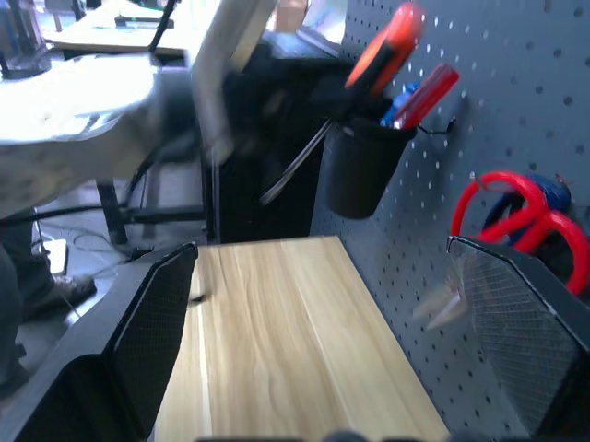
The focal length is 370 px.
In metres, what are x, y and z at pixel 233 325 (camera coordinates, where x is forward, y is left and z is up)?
(0.456, 0.071, -0.132)

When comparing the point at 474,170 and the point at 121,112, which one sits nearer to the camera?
the point at 121,112

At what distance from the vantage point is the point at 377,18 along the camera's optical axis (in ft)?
1.513

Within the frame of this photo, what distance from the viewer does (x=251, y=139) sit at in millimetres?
215

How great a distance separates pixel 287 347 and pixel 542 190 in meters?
0.321

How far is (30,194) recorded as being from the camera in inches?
7.88

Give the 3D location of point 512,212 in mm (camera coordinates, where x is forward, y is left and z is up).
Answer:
(252, -156, 6)

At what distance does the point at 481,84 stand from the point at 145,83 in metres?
0.259

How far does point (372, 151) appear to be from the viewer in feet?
1.071

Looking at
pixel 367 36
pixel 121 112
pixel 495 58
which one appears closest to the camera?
pixel 121 112

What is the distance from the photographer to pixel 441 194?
0.352 metres

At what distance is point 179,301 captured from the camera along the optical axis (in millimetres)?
91

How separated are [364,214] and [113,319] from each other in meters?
0.336

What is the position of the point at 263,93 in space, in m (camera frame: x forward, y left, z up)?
(0.202, 0.015, 0.071)

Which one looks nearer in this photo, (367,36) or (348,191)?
(348,191)

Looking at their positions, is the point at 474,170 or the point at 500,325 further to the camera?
the point at 474,170

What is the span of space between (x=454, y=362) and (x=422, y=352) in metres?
0.057

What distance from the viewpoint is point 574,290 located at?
0.652ft

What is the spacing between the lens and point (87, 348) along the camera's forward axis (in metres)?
0.060

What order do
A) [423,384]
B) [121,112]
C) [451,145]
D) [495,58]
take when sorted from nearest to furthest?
[121,112] → [495,58] → [451,145] → [423,384]

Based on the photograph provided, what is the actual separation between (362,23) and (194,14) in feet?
1.357

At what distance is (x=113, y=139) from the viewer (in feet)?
0.620
